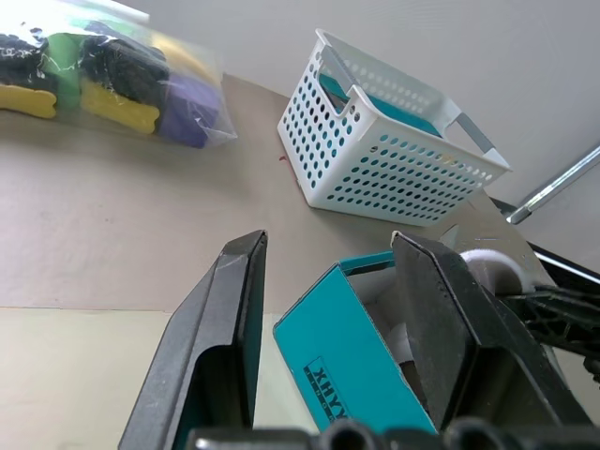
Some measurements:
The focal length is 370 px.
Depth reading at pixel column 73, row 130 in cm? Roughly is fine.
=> Roughly 31 cm
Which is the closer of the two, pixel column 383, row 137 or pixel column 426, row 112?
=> Pixel column 383, row 137
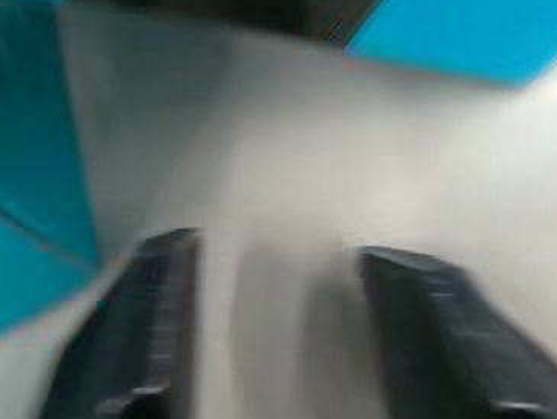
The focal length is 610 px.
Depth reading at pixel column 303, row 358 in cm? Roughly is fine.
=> Roughly 10 cm
